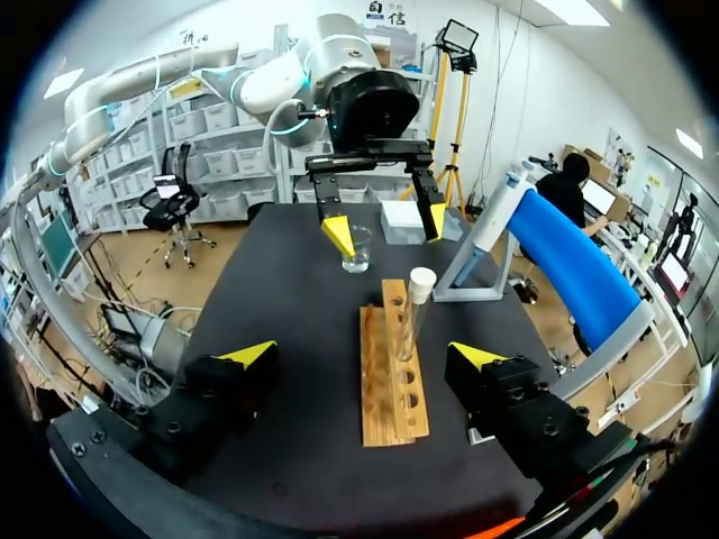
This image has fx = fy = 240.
Q: For this image, determine the depth of the spot at (180,310). In feet, please. Round it. Write numbers in words.
A: four feet
Q: Judging from the image, how far is the spot at (435,66) from the spot at (388,73), in feet? Round it. Write numbers in words.
A: six feet
Q: In terms of distance to the camera, which is greater: the spot at (388,73) or the spot at (482,99)?
A: the spot at (482,99)
Q: Is the spot at (249,136) nearer the camera than the spot at (200,274), or is it the reverse?
A: the spot at (200,274)
Q: Need depth of the spot at (435,66) from the camera. In feet, please. Round it. Write numbers in words.
A: four feet
